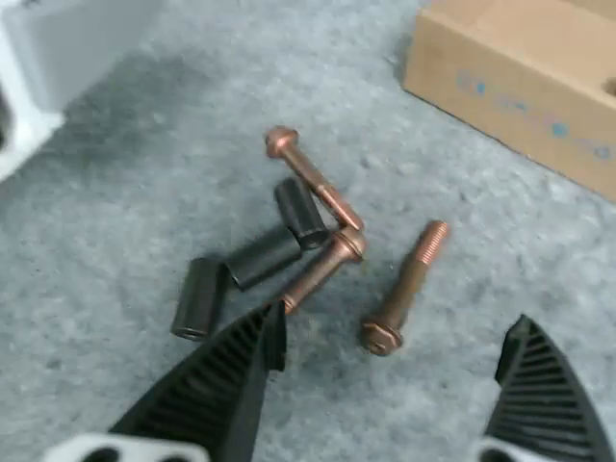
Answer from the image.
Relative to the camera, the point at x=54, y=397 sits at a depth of 7 in.
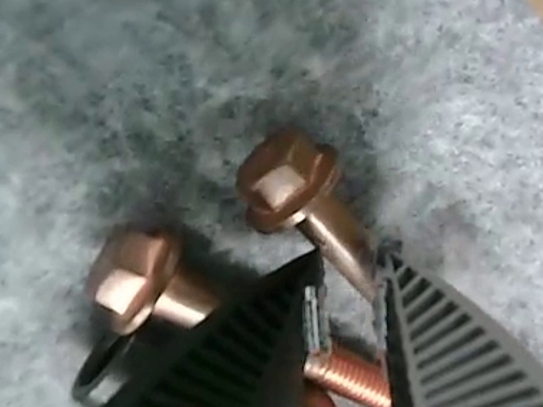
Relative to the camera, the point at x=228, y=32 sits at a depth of 4 in.
